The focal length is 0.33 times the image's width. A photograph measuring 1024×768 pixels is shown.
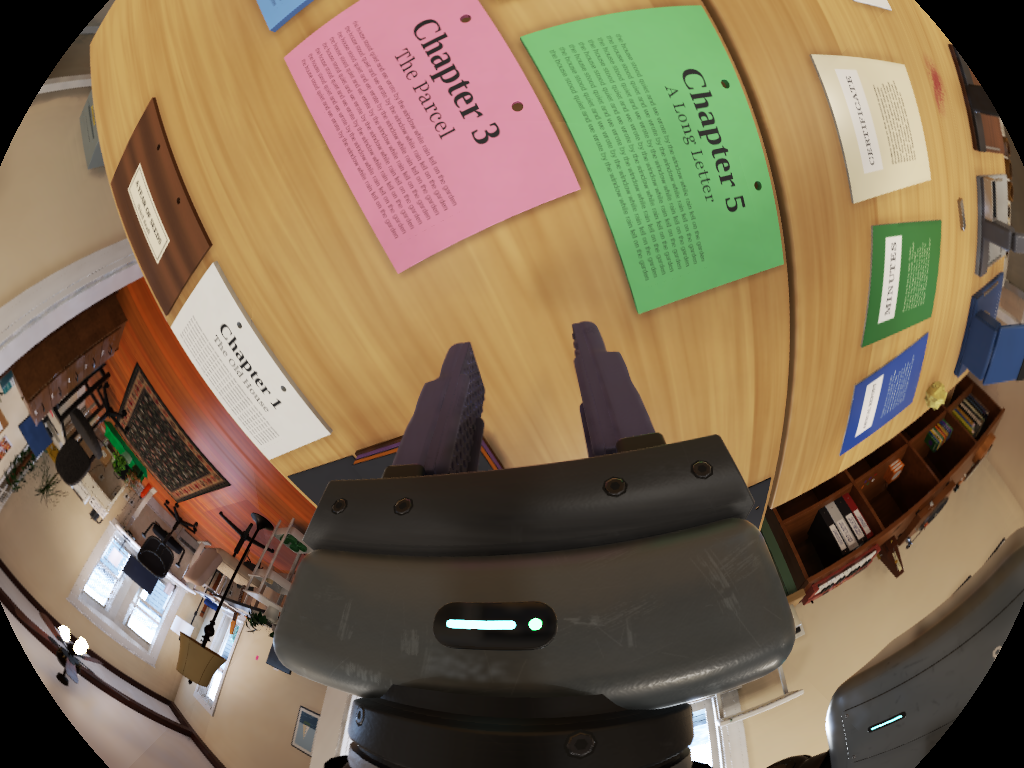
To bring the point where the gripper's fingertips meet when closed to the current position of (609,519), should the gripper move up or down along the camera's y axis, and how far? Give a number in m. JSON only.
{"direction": "down", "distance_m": 0.035}

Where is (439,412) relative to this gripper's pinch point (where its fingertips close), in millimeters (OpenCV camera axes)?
(-30, 21, -45)

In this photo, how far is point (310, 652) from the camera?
3.8 centimetres

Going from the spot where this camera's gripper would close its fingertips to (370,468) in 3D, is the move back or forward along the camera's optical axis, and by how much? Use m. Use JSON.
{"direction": "forward", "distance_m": 0.159}

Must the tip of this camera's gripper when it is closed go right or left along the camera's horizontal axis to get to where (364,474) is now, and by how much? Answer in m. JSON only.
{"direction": "left", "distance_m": 0.160}

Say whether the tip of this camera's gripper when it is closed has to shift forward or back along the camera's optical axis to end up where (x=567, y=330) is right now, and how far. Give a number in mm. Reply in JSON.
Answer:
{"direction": "forward", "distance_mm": 97}

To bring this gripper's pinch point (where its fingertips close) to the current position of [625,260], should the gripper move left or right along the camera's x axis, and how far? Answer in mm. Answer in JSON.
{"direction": "right", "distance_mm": 72}

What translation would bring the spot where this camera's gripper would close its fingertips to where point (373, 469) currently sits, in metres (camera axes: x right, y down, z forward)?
(-0.147, 0.098, 0.159)

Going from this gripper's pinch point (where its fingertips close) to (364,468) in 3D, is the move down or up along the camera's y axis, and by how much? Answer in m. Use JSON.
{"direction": "down", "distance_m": 0.098}

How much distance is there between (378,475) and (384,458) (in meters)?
0.030

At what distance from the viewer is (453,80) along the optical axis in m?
0.149

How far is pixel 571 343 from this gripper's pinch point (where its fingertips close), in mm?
111

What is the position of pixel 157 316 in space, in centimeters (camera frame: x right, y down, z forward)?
(-208.6, -39.7, 114.6)

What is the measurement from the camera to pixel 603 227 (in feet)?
0.676

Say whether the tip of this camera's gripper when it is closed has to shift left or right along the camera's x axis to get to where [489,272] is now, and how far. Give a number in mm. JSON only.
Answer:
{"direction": "left", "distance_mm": 22}

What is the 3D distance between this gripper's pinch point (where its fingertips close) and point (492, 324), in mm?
104

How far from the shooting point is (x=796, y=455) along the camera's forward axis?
0.320 metres

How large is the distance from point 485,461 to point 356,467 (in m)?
0.138

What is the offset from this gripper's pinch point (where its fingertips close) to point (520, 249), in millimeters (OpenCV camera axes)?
(-1, -81, 65)
